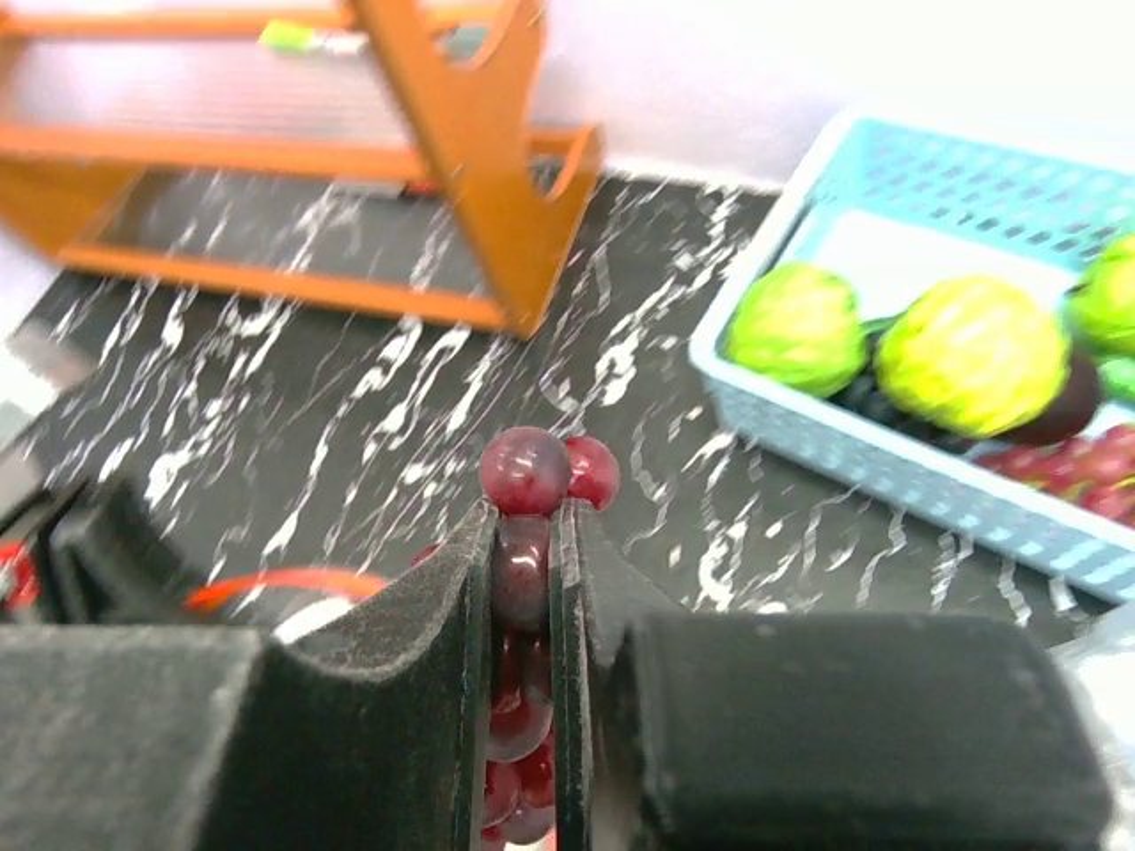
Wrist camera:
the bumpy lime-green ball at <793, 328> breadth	0.07 metres.
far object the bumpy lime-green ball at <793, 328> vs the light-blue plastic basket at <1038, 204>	The light-blue plastic basket.
